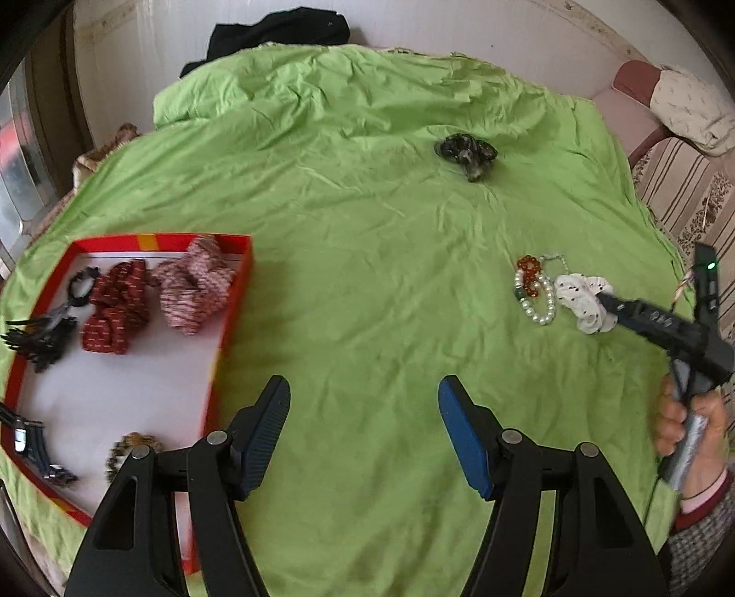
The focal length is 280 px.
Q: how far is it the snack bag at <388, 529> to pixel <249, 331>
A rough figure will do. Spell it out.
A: Not in view.
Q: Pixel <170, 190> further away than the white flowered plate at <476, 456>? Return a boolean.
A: Not in frame.
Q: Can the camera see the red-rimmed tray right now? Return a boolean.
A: True
